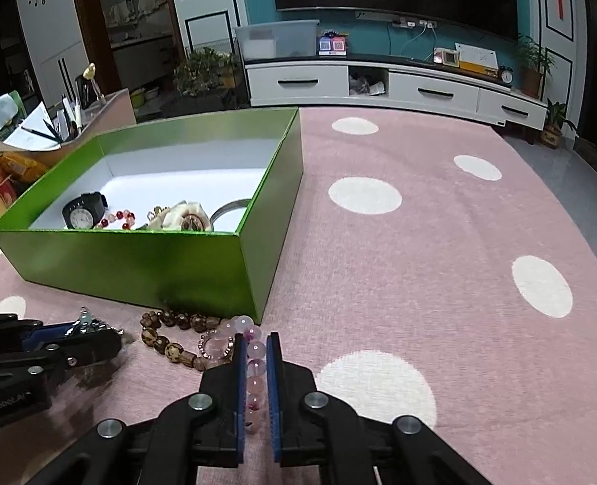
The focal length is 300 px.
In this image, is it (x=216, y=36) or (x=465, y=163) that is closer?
(x=465, y=163)

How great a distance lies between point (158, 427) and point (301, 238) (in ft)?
0.640

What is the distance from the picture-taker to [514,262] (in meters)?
0.213

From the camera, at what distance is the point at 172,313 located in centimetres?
18.2

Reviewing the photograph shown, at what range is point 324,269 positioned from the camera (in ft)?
0.714

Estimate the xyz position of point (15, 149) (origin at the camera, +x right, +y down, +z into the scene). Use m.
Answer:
(-0.448, -0.169, 0.308)

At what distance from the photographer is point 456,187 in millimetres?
300

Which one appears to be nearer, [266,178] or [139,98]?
[266,178]

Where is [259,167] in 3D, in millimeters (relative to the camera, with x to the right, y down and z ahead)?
(-42, -85, 332)

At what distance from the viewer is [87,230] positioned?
14.7 centimetres

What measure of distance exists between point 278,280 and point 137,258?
9.8cm

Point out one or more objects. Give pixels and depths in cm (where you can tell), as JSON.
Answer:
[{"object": "worktop", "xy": [409, 252], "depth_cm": 22.8}, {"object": "pink bead bracelet", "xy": [256, 369]}]

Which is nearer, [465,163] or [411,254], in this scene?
[411,254]

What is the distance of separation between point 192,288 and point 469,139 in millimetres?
468

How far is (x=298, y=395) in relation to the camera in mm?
79

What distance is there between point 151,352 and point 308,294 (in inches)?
4.41

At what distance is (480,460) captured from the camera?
4.20 inches

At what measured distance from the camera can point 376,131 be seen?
0.419 metres
